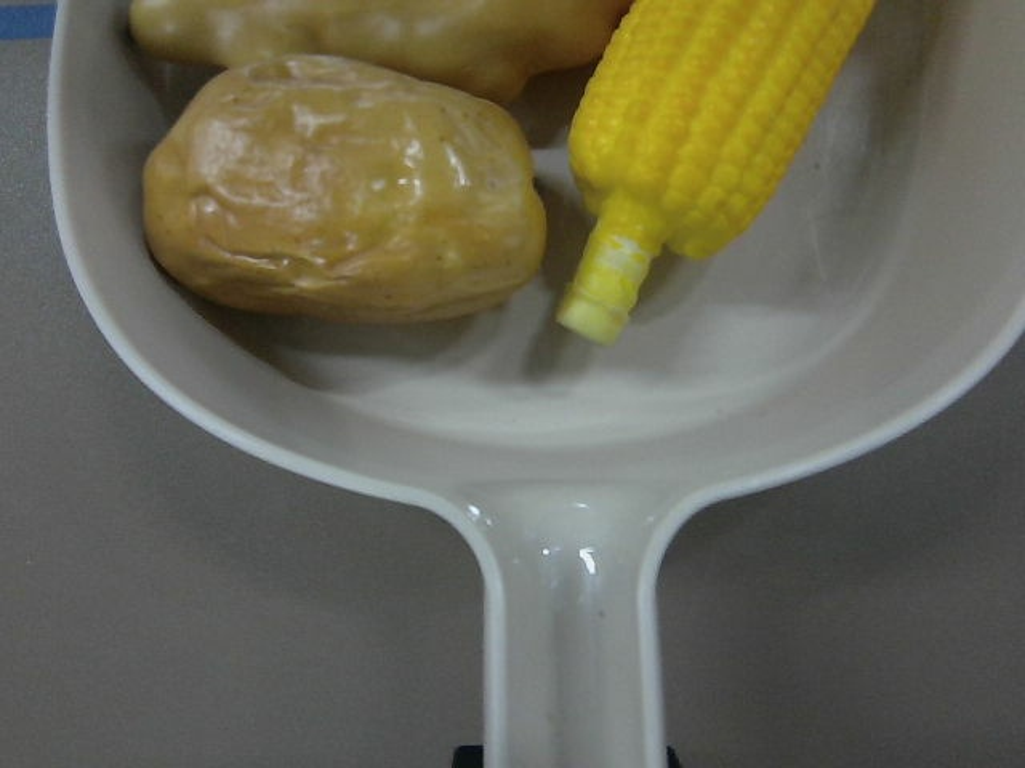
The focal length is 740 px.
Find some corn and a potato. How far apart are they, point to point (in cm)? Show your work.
Corn: at (707, 92), depth ≈ 15.9 cm
Potato: at (329, 188), depth ≈ 15.6 cm
Gap in the image plane ≈ 8.3 cm
Depth gap = 15.9 − 15.6 = 0.3 cm
Total distance = √(gap in the image plane² + depth gap²) = √(8.3² + 0.3²) = 8.3 cm
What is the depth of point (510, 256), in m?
0.17
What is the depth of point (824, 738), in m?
0.20
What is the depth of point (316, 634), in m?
0.20
